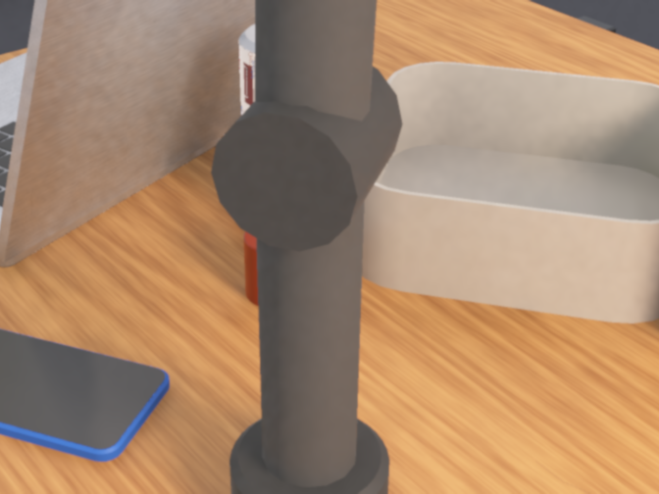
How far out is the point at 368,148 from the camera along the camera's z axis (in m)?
0.412

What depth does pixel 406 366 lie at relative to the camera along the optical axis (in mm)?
630

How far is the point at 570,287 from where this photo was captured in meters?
0.661

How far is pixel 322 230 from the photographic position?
0.413 meters

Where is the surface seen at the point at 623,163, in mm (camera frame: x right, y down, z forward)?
(214, -61, 823)

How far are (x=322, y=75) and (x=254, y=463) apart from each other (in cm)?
20.2

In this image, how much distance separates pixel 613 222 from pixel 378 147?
0.254m

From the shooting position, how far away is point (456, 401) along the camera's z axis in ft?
1.984

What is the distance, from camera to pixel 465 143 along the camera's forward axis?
2.773ft

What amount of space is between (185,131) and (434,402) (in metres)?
0.297

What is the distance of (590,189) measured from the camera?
79.4 centimetres

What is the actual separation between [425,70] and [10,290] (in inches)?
13.14

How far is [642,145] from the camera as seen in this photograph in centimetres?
81.0

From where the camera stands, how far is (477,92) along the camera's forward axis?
82.1 centimetres

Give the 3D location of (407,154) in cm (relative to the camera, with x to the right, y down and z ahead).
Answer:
(5.8, -6.9, 83.6)

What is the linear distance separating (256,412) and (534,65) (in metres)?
0.511

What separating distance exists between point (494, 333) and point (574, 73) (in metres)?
0.391

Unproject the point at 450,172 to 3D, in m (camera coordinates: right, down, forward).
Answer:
(0.088, -0.054, 0.814)
